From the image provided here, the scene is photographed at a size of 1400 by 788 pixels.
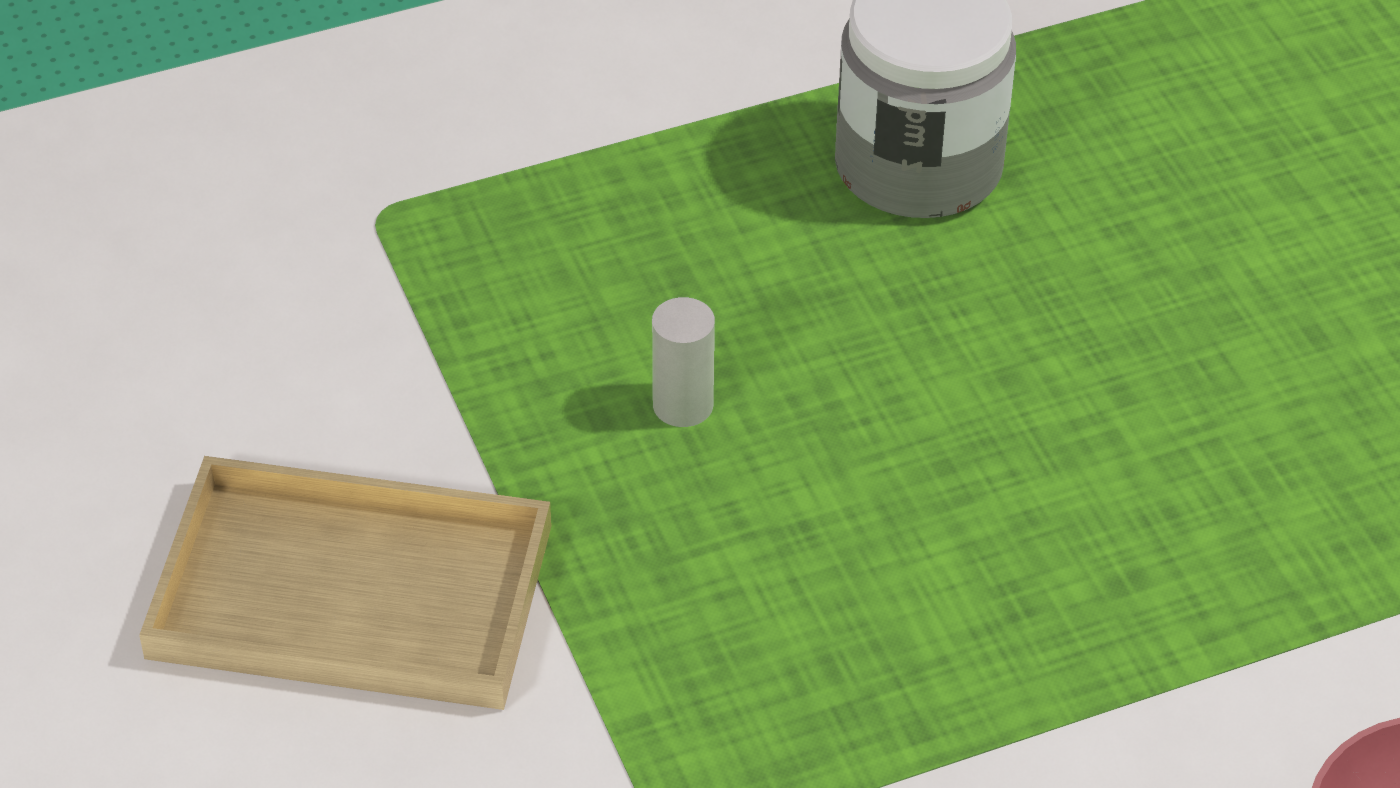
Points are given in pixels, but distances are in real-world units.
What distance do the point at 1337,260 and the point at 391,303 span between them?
18.63 inches

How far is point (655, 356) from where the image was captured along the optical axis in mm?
1443

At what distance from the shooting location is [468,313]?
4.976ft

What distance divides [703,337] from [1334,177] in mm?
371

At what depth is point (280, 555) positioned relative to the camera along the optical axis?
1410 millimetres

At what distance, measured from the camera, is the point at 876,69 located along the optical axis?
149.9 centimetres

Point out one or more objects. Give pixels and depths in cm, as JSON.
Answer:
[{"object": "jar", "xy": [924, 103], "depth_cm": 149.7}, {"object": "cylinder", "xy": [683, 361], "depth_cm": 143.4}]

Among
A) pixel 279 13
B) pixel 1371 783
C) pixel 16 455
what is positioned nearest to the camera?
pixel 1371 783

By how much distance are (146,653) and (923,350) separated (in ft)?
1.32

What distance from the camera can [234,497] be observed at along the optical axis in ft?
4.70

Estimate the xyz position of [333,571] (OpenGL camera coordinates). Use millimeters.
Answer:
(-167, -81, -1404)

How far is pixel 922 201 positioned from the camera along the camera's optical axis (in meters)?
1.55

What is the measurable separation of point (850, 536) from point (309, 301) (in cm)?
30.2

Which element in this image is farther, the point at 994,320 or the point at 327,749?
the point at 994,320

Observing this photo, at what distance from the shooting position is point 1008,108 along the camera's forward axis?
153.9cm

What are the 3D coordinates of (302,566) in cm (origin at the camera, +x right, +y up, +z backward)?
(-18.1, -7.9, -140.6)

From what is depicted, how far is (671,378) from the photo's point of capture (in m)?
1.44

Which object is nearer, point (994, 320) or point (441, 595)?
point (441, 595)
